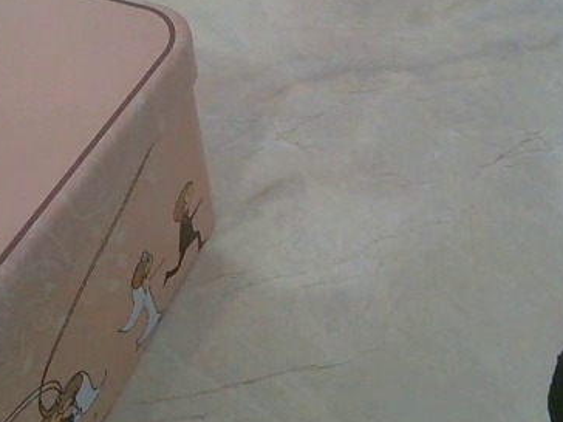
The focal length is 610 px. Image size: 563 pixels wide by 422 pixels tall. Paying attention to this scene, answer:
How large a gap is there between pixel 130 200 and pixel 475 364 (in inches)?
4.48

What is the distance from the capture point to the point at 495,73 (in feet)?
0.850

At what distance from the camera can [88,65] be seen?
0.141 meters

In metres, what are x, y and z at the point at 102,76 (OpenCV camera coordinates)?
(-0.042, -0.032, 0.139)

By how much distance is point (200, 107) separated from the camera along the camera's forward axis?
249 millimetres

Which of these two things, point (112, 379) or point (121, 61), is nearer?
point (121, 61)

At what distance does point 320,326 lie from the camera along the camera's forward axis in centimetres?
19.5

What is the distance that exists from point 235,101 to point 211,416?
0.127 m

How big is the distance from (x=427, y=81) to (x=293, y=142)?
67 mm

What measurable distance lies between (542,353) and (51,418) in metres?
0.140

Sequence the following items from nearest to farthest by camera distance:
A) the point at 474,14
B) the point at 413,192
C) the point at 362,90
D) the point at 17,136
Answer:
the point at 17,136 < the point at 413,192 < the point at 362,90 < the point at 474,14

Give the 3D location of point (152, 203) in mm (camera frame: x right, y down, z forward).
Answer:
(-34, -2, 159)

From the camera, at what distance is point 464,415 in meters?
0.181

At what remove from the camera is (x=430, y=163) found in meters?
0.232

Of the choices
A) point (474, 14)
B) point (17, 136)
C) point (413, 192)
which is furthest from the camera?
point (474, 14)

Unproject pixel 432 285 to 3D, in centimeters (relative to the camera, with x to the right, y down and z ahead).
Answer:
(4.9, 2.4, 20.3)

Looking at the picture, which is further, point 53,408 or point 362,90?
point 362,90

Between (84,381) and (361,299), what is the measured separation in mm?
89

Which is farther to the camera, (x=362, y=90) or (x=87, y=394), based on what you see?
(x=362, y=90)

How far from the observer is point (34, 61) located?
0.141 metres

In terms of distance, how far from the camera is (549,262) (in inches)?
8.20

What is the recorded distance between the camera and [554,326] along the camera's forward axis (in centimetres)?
19.6

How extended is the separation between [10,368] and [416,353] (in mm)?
119
